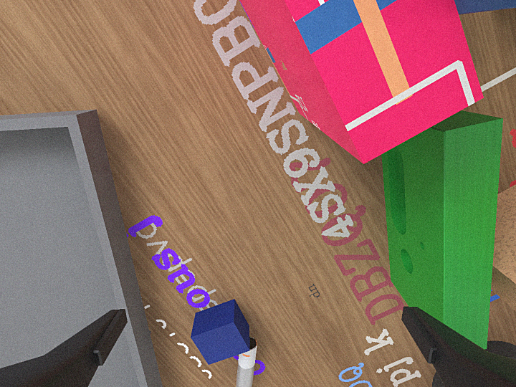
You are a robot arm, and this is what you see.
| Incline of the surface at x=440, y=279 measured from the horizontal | 88 deg |
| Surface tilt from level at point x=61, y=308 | 0 deg |
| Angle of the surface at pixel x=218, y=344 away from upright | 90 deg |
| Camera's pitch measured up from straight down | 22 deg |
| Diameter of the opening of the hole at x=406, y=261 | 17 mm |
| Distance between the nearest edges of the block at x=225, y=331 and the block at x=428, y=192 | 121 mm |
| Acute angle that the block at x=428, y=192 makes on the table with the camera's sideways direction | 78 deg |
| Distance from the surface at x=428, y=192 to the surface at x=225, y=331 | 167 mm |
